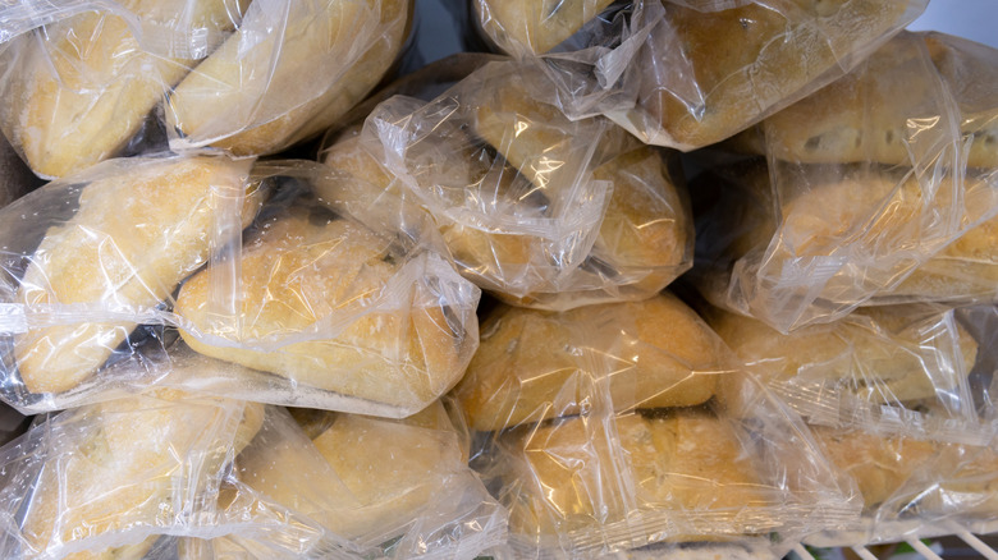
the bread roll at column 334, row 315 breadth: 9 centimeters
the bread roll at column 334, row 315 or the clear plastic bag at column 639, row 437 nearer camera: the bread roll
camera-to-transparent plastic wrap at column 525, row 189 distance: 50 centimeters
